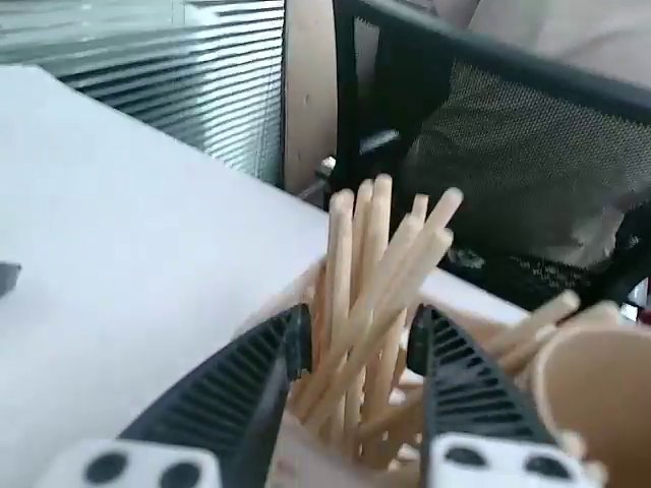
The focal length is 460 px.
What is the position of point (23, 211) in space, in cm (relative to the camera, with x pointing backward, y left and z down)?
(-33.2, 22.5, -2.3)

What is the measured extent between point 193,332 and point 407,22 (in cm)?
43.3

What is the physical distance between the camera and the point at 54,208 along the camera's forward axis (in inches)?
13.42

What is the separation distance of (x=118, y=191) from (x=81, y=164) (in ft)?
0.153

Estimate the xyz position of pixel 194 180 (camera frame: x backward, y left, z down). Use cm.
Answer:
(-40.0, 12.2, -5.6)

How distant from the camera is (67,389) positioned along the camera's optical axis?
0.246m

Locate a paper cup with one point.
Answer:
[600,391]

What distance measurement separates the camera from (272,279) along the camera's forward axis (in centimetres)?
33.6

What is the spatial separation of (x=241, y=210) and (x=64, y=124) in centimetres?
18.8

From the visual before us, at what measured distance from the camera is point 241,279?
32.9 cm

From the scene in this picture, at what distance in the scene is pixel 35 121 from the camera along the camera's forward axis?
41.1 cm

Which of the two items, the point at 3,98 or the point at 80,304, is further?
the point at 3,98

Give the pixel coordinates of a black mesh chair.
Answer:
(509, 173)

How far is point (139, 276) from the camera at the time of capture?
31.3cm

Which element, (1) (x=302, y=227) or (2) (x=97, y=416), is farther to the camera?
(1) (x=302, y=227)

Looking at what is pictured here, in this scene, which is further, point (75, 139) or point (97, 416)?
point (75, 139)

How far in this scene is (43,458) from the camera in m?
0.219

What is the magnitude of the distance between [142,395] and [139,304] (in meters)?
0.065

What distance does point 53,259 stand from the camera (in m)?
0.308
